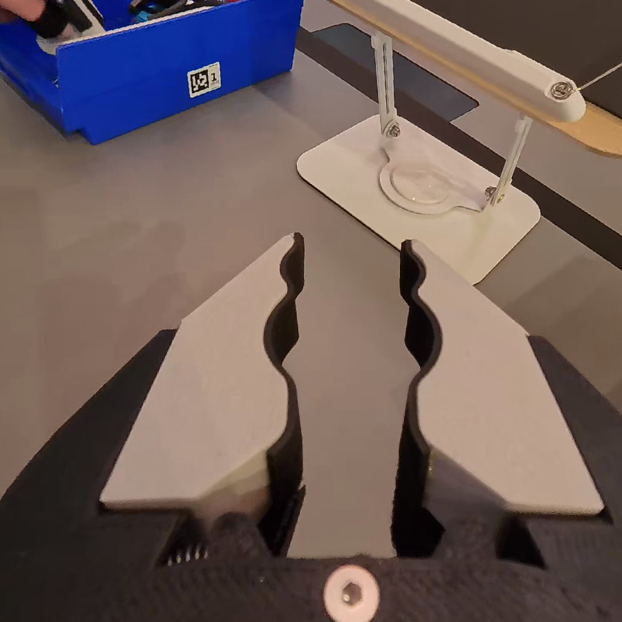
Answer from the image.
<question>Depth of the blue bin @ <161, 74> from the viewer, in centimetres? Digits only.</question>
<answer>44.8</answer>
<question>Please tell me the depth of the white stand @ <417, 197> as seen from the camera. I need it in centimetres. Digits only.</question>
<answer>43.9</answer>
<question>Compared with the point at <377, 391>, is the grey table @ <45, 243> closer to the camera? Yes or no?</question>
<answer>no</answer>
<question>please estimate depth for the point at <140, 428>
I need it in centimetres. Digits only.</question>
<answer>7.7</answer>
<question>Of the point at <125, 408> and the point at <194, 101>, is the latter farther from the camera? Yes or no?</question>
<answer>yes</answer>
